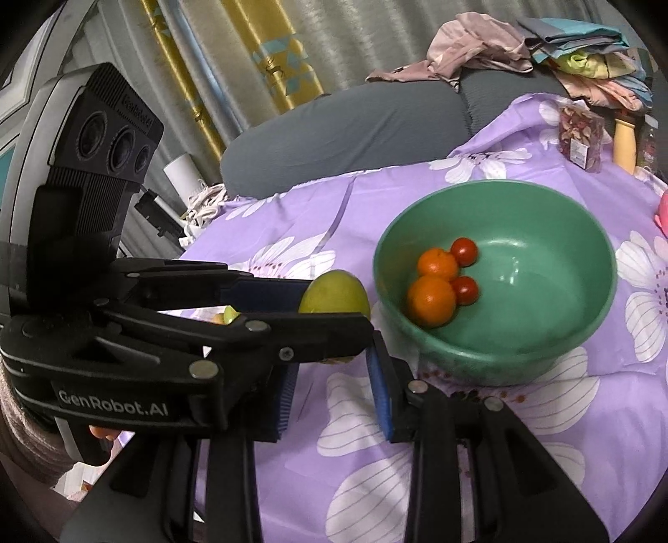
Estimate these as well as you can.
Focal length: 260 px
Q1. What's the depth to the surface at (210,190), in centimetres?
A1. 83.2 cm.

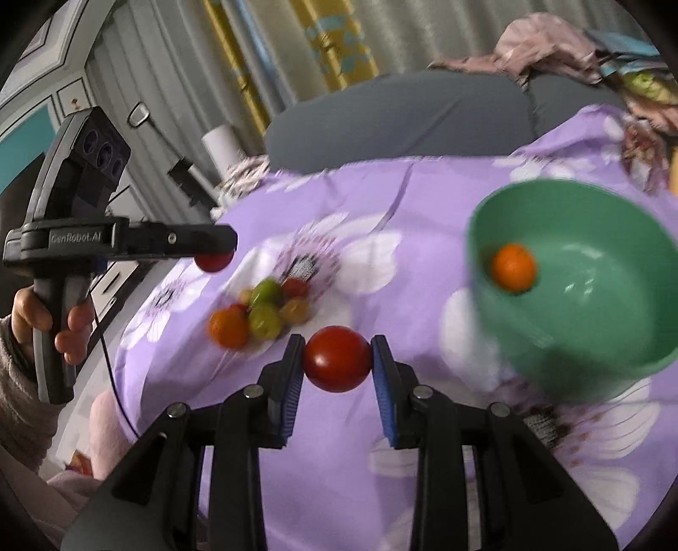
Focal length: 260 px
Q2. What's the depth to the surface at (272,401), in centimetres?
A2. 7.0 cm.

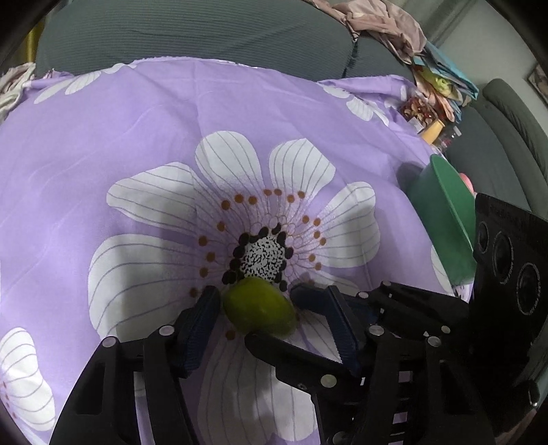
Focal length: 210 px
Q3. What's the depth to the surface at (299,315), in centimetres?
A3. 14.1 cm.

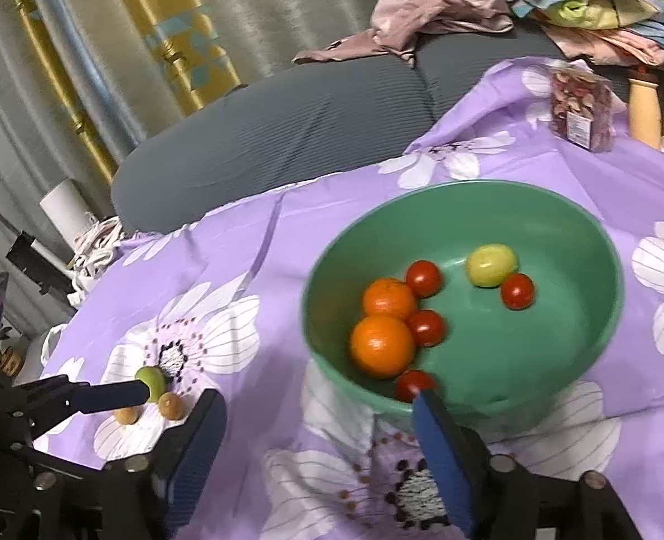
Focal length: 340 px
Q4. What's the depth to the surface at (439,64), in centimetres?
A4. 50.2 cm.

